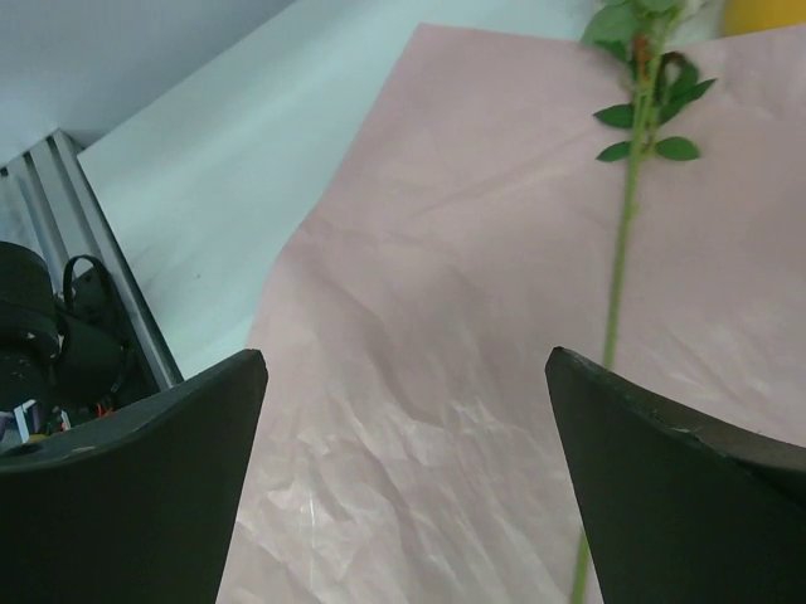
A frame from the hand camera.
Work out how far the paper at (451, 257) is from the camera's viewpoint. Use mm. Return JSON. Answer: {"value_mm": 367}
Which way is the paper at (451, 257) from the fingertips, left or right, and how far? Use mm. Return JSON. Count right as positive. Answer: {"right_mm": 34}
